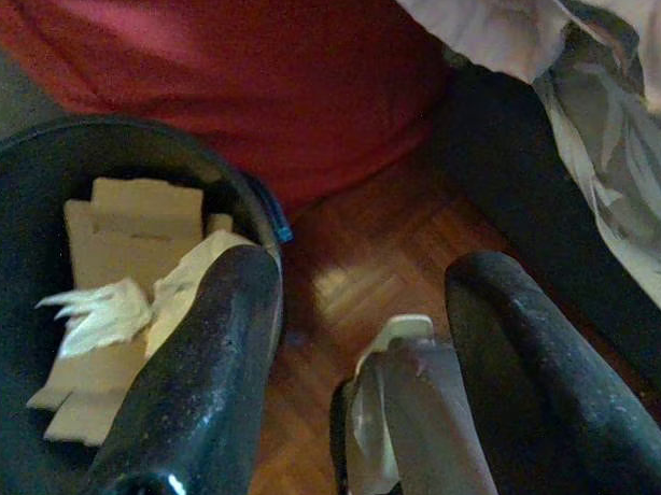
What is the distance between the camera and the black bin located at (17,173) in cm?
roughly 35.9 cm
Is distance camera to the wooden floor located at (382,238) smaller than 100 cm? Answer yes or no.
yes
depth from camera for the point at (355,105)
Answer in cm.
roughly 44.2 cm
is the camera less than 42 cm away from the point at (452,28)
Answer yes or no.
yes
how about the point at (512,74), is it farther than 17 cm from the camera
Answer yes or no.
yes
Which object has the greater depth, the point at (58,9) or the point at (80,312)?
the point at (80,312)
What depth would a depth sensor at the camera report for the point at (143,245) in cm?
roughly 43.2 cm
